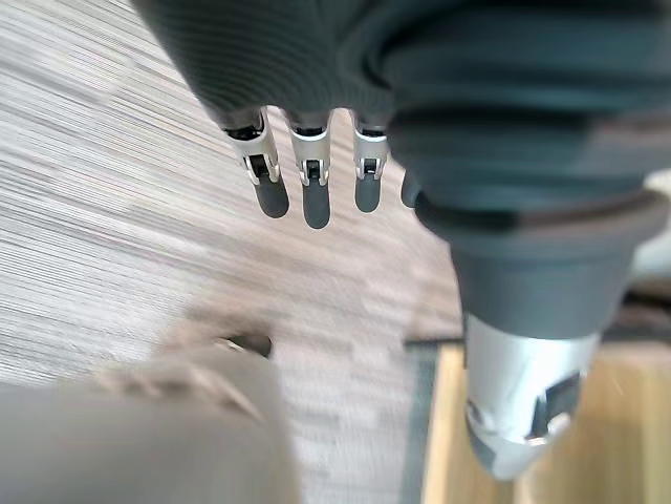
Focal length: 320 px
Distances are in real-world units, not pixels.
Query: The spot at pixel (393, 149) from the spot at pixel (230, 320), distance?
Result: around 50.0 centimeters
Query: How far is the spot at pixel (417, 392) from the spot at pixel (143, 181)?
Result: around 59.3 centimeters
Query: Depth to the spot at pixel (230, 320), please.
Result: around 50.8 centimeters
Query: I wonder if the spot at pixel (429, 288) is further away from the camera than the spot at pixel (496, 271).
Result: yes
